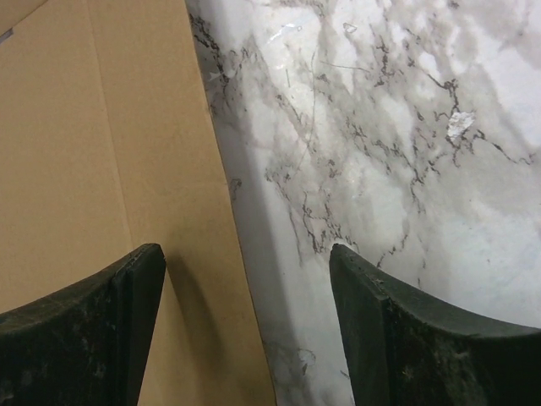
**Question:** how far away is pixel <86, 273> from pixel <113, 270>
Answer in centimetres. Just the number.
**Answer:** 9.6

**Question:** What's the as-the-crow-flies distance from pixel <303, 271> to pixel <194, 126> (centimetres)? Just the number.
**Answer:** 8.3

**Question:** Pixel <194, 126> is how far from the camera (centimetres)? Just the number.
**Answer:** 16.6

